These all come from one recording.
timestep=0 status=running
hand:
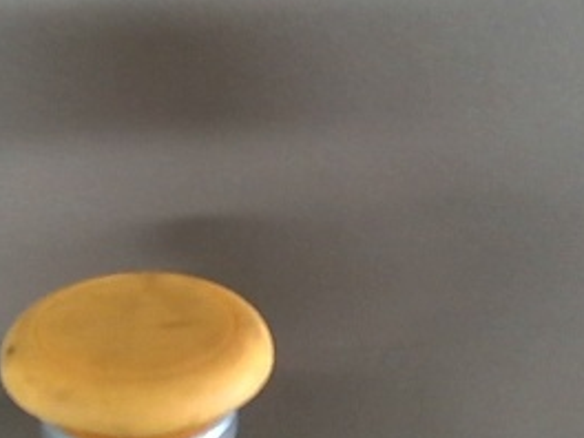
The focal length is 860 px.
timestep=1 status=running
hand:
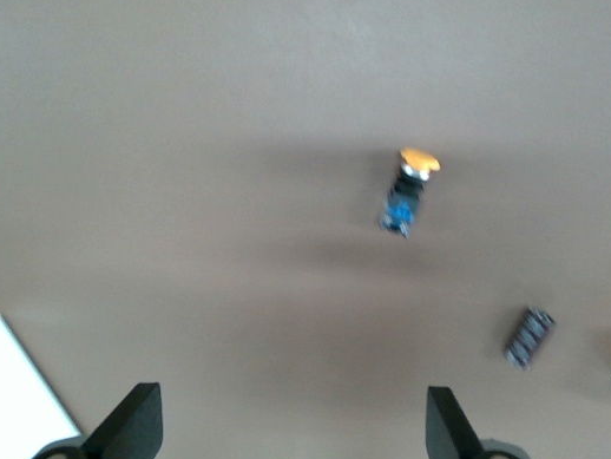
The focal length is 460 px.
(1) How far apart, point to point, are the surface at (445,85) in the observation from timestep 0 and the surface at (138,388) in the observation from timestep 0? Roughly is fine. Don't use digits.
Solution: four inches
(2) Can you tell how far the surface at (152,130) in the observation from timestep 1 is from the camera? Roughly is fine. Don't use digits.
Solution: nineteen inches
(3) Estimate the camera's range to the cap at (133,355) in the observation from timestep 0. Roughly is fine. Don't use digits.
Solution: five inches
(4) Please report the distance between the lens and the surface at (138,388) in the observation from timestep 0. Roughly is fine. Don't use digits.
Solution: five inches
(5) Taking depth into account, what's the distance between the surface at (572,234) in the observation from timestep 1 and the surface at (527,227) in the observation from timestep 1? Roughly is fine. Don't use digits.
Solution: two inches
